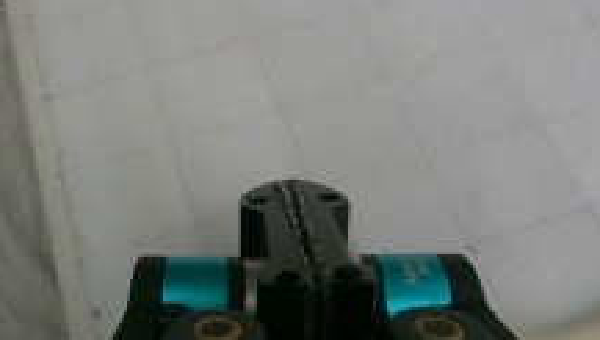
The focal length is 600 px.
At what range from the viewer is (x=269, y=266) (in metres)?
0.075

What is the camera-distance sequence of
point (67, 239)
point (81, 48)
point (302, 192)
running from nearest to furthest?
point (302, 192) → point (67, 239) → point (81, 48)

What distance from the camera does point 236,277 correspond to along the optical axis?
0.248 ft

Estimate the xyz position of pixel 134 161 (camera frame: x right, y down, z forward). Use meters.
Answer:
(-0.034, -0.002, 0.121)

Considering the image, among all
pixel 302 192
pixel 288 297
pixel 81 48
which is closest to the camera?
pixel 288 297

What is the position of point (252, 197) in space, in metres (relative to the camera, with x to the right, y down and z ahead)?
(-0.007, 0.004, 0.091)

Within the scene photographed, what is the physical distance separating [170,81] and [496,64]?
0.230 feet

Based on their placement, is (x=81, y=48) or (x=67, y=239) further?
(x=81, y=48)

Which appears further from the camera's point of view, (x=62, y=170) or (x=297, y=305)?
(x=62, y=170)

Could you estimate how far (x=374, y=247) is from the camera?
0.378 ft

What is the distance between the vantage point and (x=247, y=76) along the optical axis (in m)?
0.132

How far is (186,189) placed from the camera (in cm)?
11.9

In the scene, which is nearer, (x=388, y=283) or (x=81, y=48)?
(x=388, y=283)

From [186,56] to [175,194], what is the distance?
0.034 metres

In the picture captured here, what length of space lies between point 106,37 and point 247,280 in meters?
0.083

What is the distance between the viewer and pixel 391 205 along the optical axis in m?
0.119

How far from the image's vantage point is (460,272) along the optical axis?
0.257 feet

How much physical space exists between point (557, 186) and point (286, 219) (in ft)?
0.210

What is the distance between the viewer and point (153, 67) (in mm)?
132

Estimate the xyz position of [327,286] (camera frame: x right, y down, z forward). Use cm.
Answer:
(0.3, 1.4, 7.1)

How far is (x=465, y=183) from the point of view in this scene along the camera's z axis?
12.2cm

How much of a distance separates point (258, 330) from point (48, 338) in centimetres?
16.9

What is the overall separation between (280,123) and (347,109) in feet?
0.047
